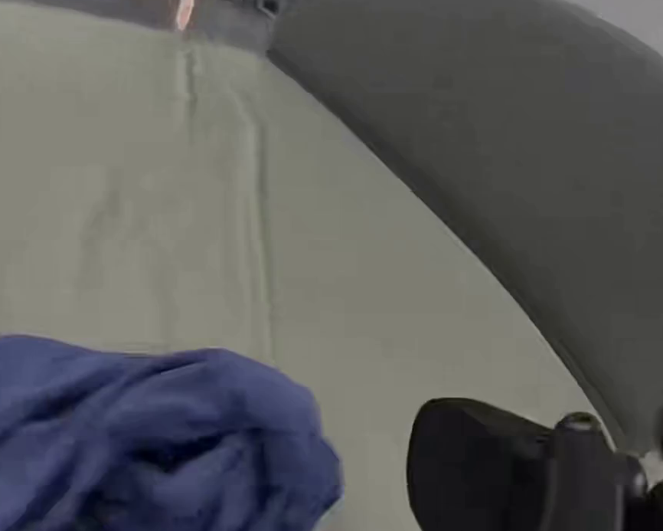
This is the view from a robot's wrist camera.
> i need the depth for the spot at (509,178)
(a) 46.8 cm
(b) 136.9 cm
(c) 80.1 cm
(d) 234.1 cm
c
> How far away does the spot at (240,119) sit from the point where this was shot?
(a) 80.3 cm
(b) 43.9 cm
a
> What's the length of the vector from the spot at (509,178) to the spot at (334,204)?
(a) 23.8 cm
(b) 75.8 cm
(c) 51.5 cm
(d) 35.0 cm
d
> Camera distance of the spot at (520,319)?
(a) 39.4 cm
(b) 77.3 cm
b
